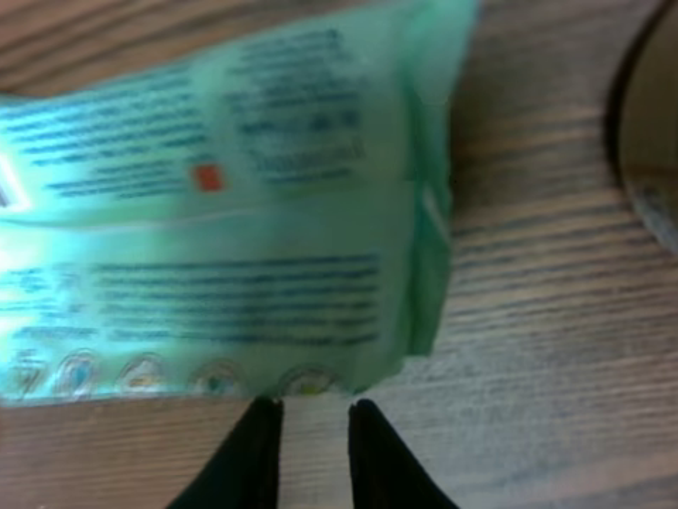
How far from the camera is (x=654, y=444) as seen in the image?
0.123m

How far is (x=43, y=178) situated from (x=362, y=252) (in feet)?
0.217

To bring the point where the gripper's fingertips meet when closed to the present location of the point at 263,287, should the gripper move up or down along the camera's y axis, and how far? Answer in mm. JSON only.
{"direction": "up", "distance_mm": 28}

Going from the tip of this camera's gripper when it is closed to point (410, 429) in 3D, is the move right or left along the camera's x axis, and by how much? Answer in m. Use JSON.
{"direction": "right", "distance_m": 0.024}

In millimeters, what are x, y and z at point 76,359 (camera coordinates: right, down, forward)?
(-61, 25, 104)

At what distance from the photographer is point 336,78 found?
79 millimetres

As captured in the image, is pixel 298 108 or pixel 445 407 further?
pixel 445 407

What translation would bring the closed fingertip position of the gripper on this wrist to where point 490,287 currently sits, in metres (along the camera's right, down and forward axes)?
(0.041, -0.026, 0.017)

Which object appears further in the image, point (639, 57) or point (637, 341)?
point (637, 341)

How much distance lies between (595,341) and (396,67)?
83mm

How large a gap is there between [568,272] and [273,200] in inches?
2.78

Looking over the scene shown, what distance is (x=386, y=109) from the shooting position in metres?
0.081

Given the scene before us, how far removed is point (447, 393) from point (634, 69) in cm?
8.5

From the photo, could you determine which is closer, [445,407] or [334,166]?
[334,166]

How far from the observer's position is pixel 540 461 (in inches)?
5.03

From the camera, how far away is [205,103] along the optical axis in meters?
0.081

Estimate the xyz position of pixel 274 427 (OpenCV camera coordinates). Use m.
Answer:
(-0.012, 0.033, 0.086)

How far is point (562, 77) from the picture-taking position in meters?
0.094

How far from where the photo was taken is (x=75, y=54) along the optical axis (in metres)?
0.100

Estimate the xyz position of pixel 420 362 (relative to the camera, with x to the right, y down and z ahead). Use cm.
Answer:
(2.1, 2.8, 12.0)

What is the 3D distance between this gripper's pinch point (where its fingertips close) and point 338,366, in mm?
12

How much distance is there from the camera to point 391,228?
0.087 metres

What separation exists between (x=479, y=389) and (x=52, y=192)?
11.1 cm

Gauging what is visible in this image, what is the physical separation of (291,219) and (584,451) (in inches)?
4.05

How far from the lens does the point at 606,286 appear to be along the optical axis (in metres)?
0.109
